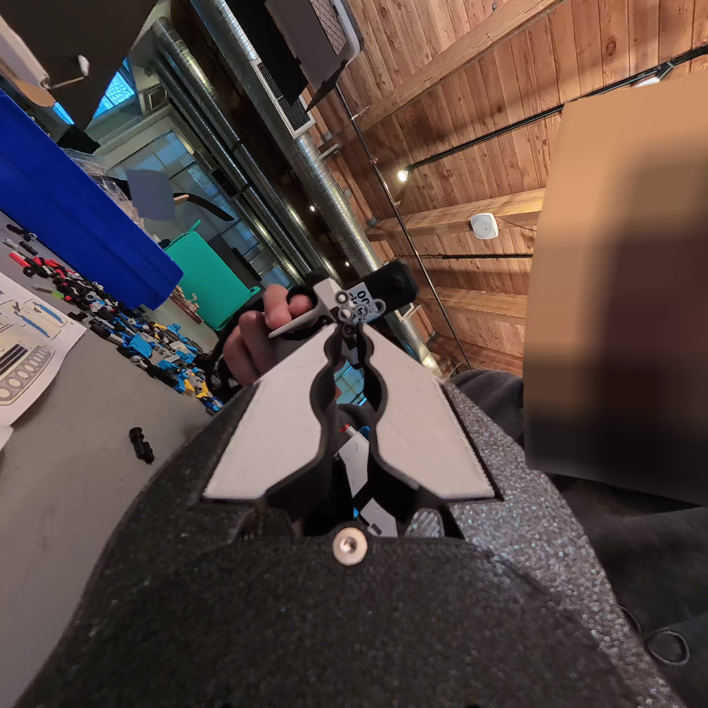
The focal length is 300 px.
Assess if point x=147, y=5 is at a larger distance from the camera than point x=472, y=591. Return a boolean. true
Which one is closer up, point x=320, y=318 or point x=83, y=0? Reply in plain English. Point x=320, y=318 is nearer.
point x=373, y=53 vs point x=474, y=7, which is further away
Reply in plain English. Point x=373, y=53 is farther.
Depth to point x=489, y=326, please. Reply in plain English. Estimated at 4.277 meters.
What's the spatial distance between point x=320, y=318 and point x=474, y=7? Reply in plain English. Somewhere around 3.124 meters.
